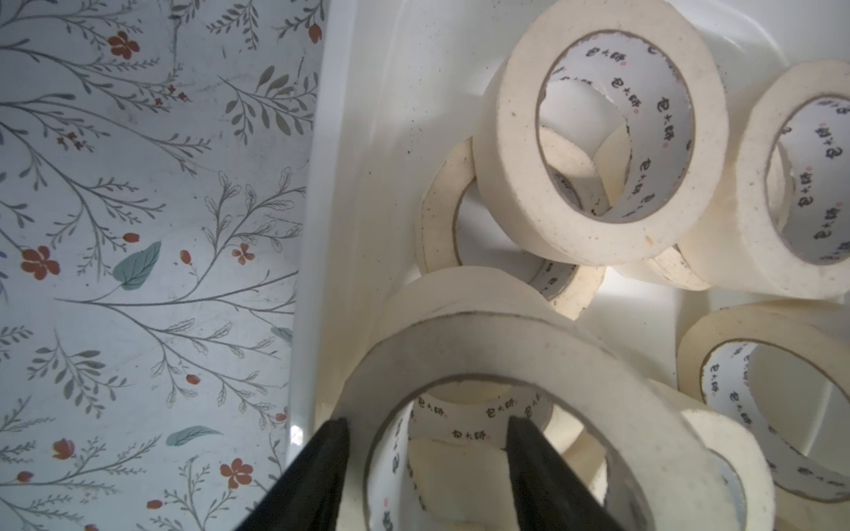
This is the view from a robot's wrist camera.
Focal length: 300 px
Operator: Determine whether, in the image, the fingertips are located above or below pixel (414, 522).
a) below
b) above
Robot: b
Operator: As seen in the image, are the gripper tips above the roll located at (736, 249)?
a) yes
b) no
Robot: b
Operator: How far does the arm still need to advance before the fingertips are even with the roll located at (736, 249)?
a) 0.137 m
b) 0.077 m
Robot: b
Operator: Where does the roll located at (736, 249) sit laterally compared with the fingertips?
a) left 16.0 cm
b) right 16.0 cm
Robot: b
